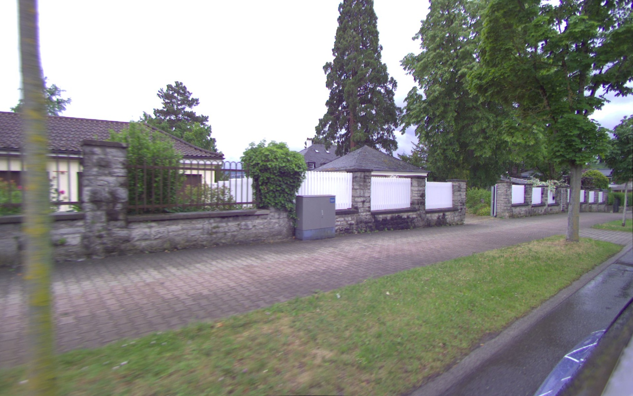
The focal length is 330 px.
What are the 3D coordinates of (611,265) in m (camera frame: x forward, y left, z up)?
(7.00, -6.40, -1.47)

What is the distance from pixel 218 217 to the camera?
708 cm

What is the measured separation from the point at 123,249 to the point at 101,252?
334mm

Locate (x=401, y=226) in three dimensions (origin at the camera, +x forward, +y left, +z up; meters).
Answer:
(11.41, -3.12, -1.09)

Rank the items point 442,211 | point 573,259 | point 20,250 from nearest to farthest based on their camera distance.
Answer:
point 20,250, point 573,259, point 442,211

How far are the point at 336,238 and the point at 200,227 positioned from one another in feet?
11.2

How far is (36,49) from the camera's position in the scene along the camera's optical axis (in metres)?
1.69

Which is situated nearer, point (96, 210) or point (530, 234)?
point (96, 210)

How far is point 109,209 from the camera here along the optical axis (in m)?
5.80

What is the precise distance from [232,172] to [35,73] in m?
5.76

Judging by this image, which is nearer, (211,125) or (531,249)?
(531,249)

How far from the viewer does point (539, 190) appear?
21758 millimetres

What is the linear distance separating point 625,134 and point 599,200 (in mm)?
21436

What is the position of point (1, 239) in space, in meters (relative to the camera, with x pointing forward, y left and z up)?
(4.90, 4.65, -0.65)

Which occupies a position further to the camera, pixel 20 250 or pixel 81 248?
pixel 81 248

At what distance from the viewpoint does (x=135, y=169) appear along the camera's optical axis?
6767 mm

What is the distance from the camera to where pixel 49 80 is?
1724 mm

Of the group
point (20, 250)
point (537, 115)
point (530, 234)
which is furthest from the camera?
point (530, 234)

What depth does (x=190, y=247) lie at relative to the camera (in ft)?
21.8

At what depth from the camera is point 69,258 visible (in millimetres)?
5406

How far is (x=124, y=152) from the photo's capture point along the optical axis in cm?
654

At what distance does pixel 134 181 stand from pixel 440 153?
26467 millimetres

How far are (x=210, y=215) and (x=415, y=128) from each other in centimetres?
2887
